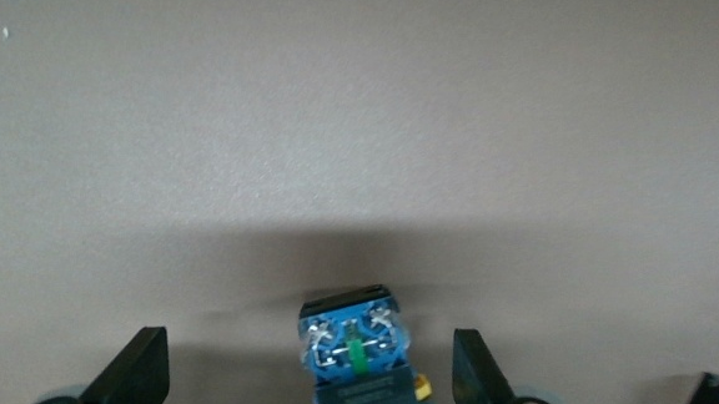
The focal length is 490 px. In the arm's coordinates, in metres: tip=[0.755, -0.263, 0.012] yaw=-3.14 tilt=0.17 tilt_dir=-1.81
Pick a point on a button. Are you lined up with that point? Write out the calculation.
Button: at (353, 357)
Going straight down, the gripper lands at: (311, 338)
Error right in the image ≈ 0.014 m
Error up in the image ≈ -0.006 m
Image right, in the arm's axes = (cos(yaw), sin(yaw)) = (cos(-3.14), sin(-3.14)) = (-1.000, -0.002)
Image up, in the arm's axes = (-sin(yaw), cos(yaw)) = (0.002, -1.000)
Move = error right × image right + error up × image up = 0.014 × (-1.000, -0.002) + (-0.006) × (0.002, -1.000) = (-0.014, 0.006) m
New position = tip + move = (0.755, -0.263) + (-0.014, 0.006) = (0.741, -0.257) m
Distance to move = √((-0.014)² + 0.006²) = 0.015 m
Lined up (within 0.02 m)? 0.015 < 0.02, so yes
